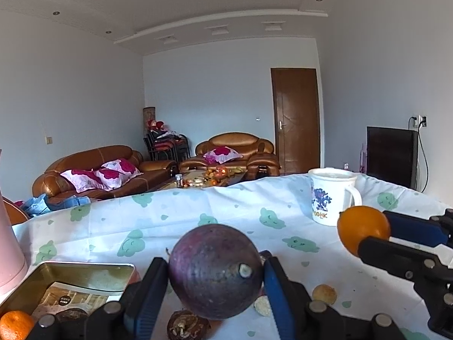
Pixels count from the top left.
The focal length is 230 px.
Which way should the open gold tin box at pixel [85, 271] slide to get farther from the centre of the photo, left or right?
left
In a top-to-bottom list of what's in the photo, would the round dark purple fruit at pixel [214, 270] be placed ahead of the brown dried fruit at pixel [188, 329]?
yes
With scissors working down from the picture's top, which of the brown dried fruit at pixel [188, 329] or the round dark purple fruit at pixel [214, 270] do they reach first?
the round dark purple fruit
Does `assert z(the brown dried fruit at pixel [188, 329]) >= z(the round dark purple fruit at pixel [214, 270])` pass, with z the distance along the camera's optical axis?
yes
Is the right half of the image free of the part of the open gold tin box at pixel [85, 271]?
yes
